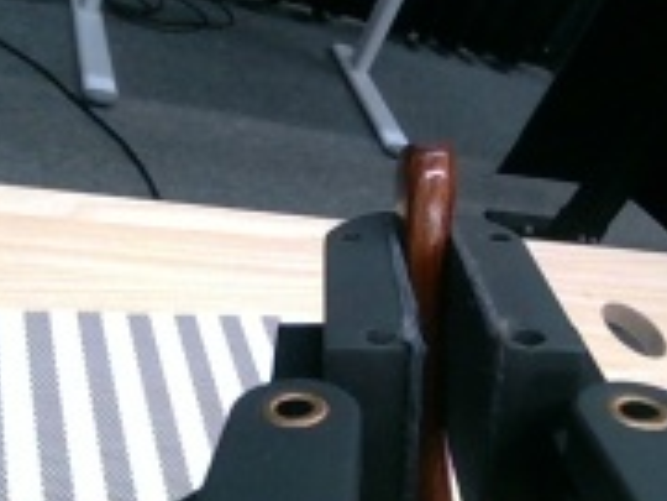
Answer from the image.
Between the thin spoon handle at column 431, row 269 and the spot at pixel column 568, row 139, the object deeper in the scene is the spot at pixel column 568, row 139.
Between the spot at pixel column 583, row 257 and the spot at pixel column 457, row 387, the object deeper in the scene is the spot at pixel column 583, row 257.
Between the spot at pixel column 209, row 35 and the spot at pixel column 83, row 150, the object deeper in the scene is the spot at pixel column 209, row 35.
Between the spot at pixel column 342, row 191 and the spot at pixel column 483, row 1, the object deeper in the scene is the spot at pixel column 483, row 1.
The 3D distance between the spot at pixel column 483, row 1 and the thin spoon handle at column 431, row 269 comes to 2.62m.
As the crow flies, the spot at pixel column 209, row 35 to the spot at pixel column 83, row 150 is 0.67m.
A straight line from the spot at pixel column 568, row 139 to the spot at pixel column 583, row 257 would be 1.20m long.
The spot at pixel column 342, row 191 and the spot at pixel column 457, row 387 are 1.69m apart.
